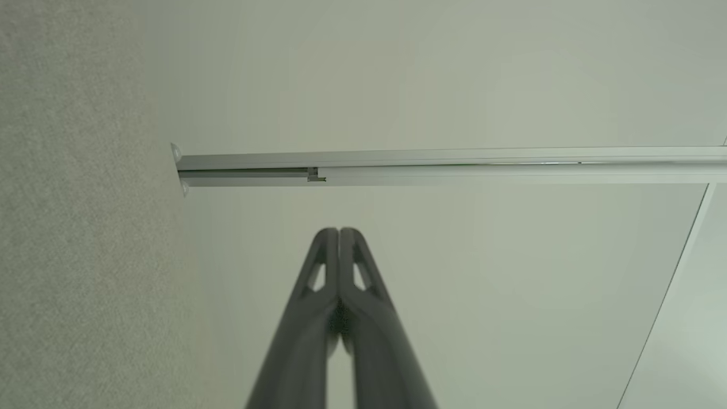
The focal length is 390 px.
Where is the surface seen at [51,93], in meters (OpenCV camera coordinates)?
(-0.172, -0.061, 0.206)

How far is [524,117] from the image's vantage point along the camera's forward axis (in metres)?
0.686

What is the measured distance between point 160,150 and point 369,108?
401 mm

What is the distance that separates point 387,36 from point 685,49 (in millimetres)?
488

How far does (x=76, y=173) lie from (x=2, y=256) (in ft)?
0.223

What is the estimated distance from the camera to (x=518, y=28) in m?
0.627

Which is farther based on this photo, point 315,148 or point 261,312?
point 261,312

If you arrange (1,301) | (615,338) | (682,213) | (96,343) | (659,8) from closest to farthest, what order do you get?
(1,301) → (96,343) → (659,8) → (682,213) → (615,338)

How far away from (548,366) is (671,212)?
17.15 inches

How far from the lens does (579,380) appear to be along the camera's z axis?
0.958 metres

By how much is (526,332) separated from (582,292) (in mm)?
148

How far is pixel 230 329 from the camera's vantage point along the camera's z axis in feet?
2.835

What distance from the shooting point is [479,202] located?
0.753m

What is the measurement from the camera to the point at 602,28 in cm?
62.9

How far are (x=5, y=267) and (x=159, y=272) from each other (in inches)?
5.86

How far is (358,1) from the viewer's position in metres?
0.602

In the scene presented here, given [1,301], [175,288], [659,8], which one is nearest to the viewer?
[1,301]

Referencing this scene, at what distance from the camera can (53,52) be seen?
0.686ft

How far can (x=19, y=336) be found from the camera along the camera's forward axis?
0.580 ft

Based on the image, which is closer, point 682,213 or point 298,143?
point 298,143

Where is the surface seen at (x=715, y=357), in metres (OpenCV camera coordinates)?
(0.865, 0.377, 0.954)

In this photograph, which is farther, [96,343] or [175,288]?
[175,288]

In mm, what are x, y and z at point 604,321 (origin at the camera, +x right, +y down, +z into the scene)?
(537, 261, 880)
